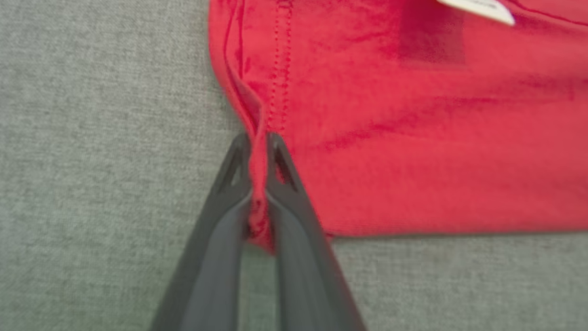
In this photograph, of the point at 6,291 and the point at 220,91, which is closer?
the point at 6,291

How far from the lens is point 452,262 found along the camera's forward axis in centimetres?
10.9

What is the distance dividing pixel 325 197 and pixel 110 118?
0.225 feet

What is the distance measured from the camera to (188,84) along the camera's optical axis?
10.2 centimetres

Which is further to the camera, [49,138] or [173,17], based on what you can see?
[173,17]

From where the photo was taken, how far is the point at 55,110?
89mm

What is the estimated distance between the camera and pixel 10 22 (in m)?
0.092

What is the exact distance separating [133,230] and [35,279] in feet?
0.087

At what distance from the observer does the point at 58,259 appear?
0.081 m

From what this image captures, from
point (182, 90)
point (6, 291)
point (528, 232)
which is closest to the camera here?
point (6, 291)

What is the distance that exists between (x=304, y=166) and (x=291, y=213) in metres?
0.029

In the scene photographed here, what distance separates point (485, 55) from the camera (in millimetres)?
133

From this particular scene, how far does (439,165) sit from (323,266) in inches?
2.58

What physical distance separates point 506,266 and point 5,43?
0.173 metres

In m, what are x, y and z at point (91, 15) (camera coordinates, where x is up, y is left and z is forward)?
(0.051, 0.069, 0.101)

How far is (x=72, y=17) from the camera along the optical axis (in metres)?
0.098

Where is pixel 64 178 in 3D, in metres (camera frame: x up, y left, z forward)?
(-0.004, 0.064, 0.085)

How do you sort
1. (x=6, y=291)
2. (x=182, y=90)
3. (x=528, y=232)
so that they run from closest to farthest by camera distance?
(x=6, y=291) → (x=182, y=90) → (x=528, y=232)

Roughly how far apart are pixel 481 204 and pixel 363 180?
0.133 feet

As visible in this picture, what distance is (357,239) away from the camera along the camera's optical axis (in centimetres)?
10.7

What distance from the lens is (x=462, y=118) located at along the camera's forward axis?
0.123 meters

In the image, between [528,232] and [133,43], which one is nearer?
[133,43]

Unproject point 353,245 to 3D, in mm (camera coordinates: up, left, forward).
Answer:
(-24, -18, 107)
